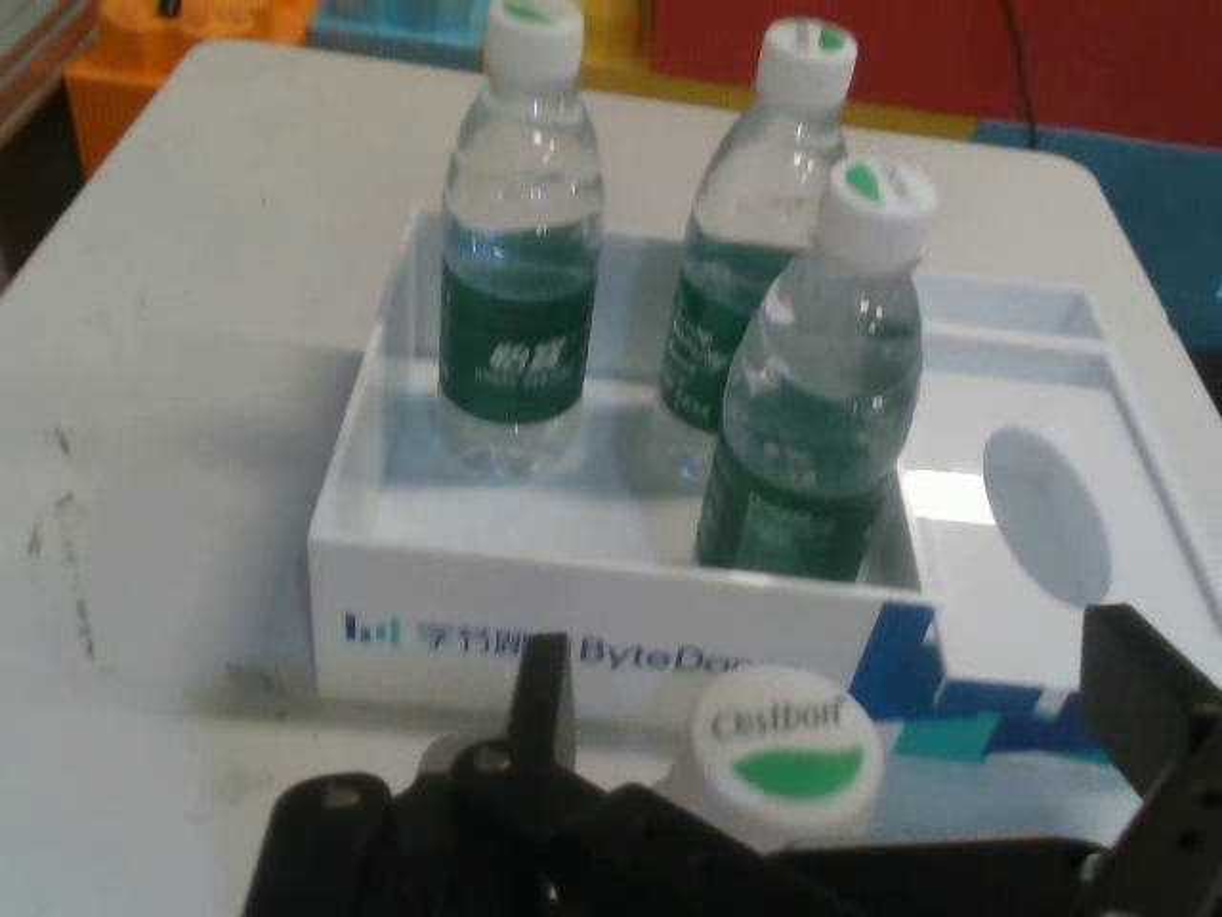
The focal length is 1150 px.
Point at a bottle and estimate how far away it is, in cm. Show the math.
Pixel: (524, 182)
Edge pixels: (445, 235), (599, 239)
Apparent span = √((599 - 445)² + (239 - 235)²) = 154 px
True span ≈ 5.6 cm
Distance from the camera = focal length × true span / apparent span = 1150 × 5.6 / 154 = 41.8 cm
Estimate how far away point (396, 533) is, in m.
0.456
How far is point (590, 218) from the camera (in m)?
0.418
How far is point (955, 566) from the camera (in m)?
0.381
